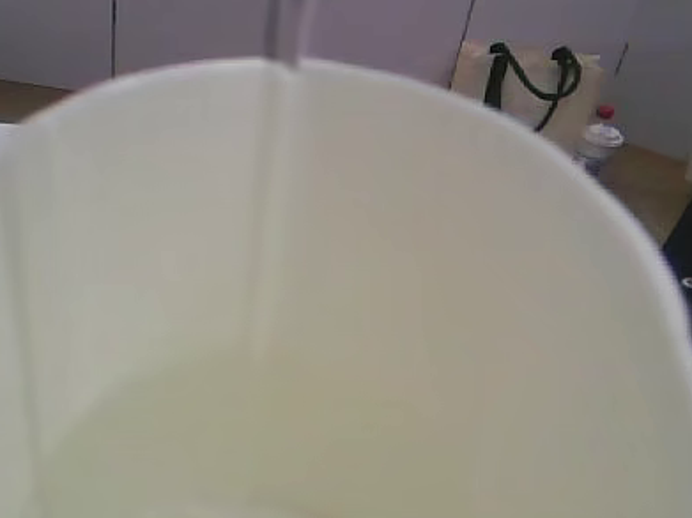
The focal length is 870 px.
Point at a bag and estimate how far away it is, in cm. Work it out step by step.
Location: (547, 89)
Edges: (463, 44), (594, 109)
Size in the image = √((594 - 463)² + (109 - 44)²) = 146 px
True size ≈ 34.5 cm
Distance = focal length × true size / size in the image = 870 × 34.5 / 146 = 205.6 cm
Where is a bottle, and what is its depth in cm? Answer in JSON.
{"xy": [604, 137], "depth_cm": 192.0}
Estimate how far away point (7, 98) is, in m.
1.885
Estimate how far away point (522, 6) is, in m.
1.928
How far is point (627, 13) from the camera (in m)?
1.949
